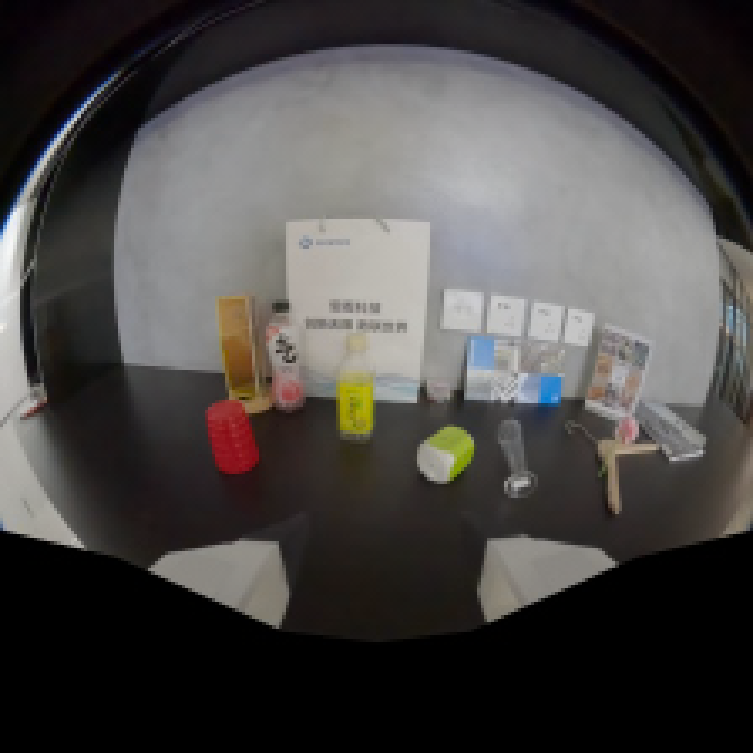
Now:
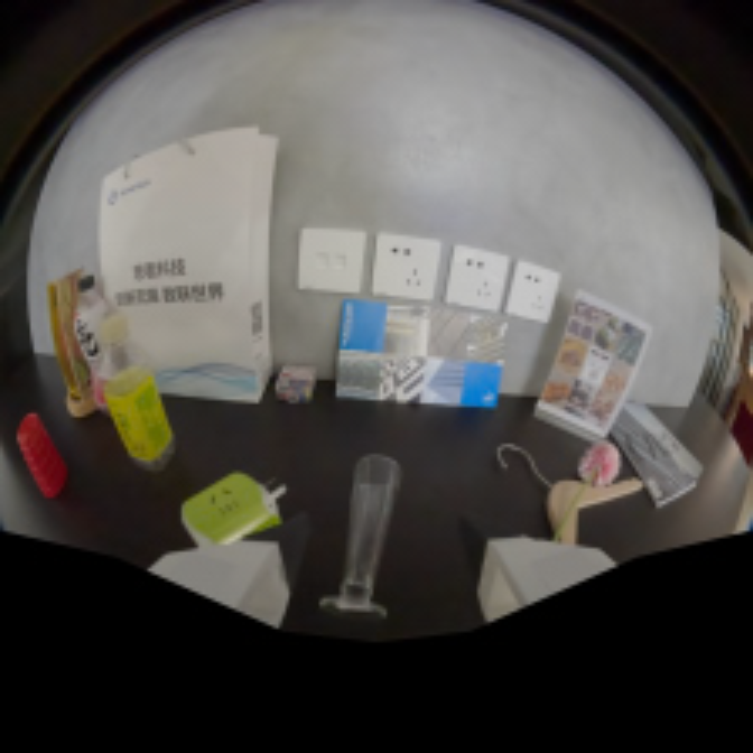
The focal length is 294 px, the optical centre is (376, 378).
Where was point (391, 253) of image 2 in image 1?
[497, 306]
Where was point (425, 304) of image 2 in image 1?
[516, 338]
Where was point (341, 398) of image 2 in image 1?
[467, 400]
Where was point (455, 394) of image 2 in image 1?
[535, 396]
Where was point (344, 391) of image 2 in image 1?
[470, 395]
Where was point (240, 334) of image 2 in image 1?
[413, 355]
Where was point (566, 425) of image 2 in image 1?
[604, 414]
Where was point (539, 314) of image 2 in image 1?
[583, 341]
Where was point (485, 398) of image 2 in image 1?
[553, 398]
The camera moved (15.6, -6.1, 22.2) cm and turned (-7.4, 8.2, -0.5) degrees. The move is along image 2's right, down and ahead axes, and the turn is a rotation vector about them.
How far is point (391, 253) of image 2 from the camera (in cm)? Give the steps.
Same point in image 1: (497, 306)
Lens distortion: too large to triangulate
Estimated depth: about 36.2 cm
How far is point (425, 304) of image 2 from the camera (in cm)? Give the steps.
Same point in image 1: (516, 338)
Lens distortion: too large to triangulate
Estimated depth: about 39.9 cm
